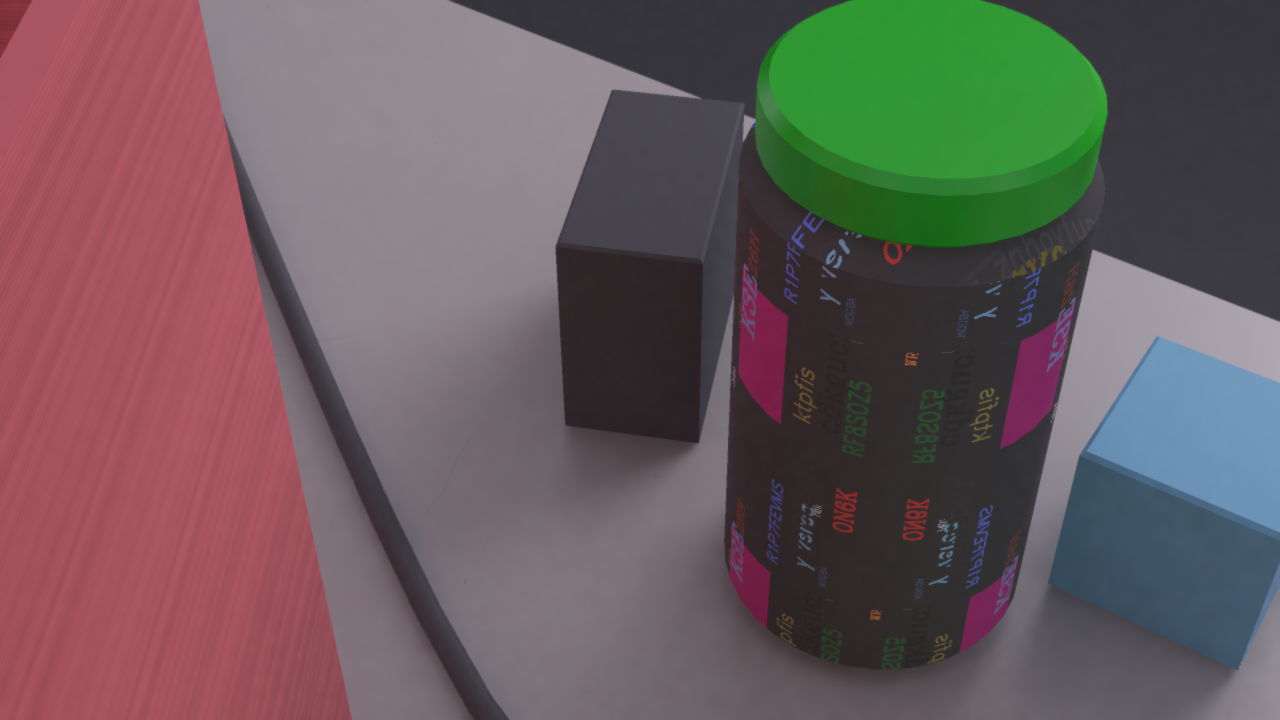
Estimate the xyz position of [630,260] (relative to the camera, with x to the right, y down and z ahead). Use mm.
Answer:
(-2, -23, 393)

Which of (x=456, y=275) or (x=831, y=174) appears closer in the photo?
(x=831, y=174)

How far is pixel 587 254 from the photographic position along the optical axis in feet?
1.29

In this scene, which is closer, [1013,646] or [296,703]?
[296,703]

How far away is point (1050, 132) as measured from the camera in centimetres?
29.6

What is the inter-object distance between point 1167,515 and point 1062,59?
10.7 cm

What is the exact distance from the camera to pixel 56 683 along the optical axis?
0.17m

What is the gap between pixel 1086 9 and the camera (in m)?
1.71

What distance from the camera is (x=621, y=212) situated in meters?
0.40

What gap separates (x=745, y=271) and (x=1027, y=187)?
0.06 metres

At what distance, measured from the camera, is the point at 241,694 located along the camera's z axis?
239 mm

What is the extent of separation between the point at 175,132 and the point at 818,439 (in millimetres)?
161

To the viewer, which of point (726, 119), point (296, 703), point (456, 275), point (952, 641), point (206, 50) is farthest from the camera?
point (456, 275)

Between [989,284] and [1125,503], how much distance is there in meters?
0.09

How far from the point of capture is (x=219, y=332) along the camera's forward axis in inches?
8.85

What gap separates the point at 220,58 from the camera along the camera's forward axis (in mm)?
560

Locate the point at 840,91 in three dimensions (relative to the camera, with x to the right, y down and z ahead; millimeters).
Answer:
(36, -48, 305)
